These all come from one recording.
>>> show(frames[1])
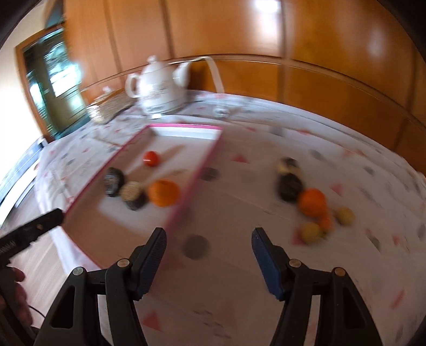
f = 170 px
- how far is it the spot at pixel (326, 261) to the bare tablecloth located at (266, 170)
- 169 millimetres.
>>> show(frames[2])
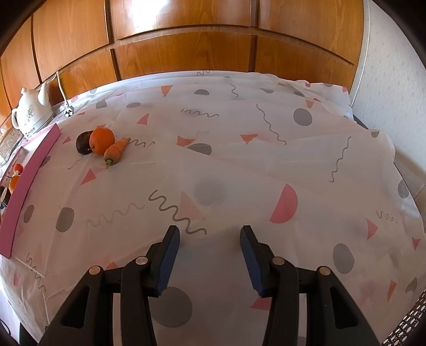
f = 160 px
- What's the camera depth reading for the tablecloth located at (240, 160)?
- 176 millimetres.
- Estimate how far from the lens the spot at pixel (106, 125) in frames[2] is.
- 241 millimetres.
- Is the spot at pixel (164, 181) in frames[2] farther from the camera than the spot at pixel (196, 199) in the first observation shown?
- No.
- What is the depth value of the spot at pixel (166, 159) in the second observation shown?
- 179 millimetres.
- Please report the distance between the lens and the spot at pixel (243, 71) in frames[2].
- 362 millimetres.
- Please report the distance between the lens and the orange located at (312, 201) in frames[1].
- 183 millimetres.
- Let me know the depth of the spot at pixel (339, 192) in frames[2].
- 146 millimetres.
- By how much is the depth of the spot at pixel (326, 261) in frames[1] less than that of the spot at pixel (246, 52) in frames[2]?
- 169 millimetres.
